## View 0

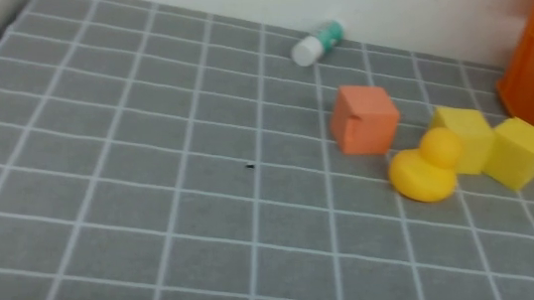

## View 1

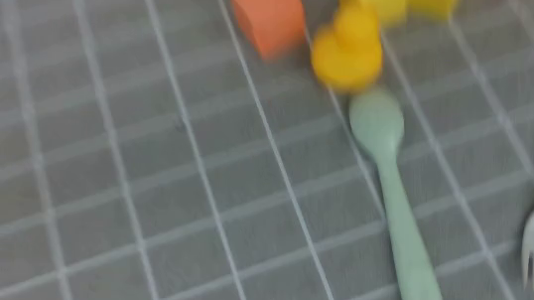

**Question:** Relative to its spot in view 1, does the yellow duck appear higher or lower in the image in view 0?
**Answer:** Lower.

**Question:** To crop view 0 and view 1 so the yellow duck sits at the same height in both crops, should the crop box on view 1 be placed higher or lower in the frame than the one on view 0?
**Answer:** Higher.

